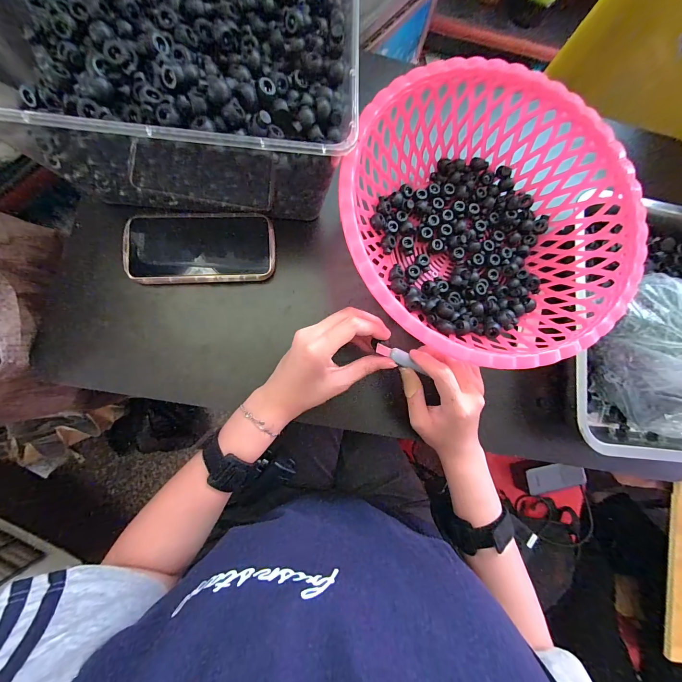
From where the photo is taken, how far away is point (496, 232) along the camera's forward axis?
1.227 ft

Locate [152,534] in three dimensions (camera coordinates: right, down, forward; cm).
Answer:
(-17.7, 18.1, 28.3)

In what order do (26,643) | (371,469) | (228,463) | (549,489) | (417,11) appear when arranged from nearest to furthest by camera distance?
(26,643)
(228,463)
(371,469)
(549,489)
(417,11)

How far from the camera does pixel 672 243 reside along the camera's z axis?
412 millimetres

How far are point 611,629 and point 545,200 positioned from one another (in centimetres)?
114.7

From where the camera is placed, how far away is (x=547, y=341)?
298 mm

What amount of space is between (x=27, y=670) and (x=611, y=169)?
2.007 ft

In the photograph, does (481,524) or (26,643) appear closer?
(26,643)

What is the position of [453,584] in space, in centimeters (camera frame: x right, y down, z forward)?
(7.9, 17.2, 21.3)

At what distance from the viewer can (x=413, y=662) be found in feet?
0.543

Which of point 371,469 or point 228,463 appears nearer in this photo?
point 228,463

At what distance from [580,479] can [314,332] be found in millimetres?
716

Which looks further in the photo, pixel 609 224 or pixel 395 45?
pixel 395 45

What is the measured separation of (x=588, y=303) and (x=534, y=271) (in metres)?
0.081

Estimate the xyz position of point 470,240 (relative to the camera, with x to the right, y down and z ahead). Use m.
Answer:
(0.155, -0.120, 0.360)

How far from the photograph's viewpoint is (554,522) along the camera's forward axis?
0.646m

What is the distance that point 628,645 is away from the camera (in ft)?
2.595

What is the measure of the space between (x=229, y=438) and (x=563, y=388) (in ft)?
1.277

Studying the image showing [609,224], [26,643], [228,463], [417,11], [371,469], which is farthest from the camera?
[417,11]

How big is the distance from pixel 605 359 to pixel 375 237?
0.308 meters

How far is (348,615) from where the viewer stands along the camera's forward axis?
0.577 feet

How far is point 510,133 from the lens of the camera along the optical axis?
35.5cm

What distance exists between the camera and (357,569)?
0.208 metres
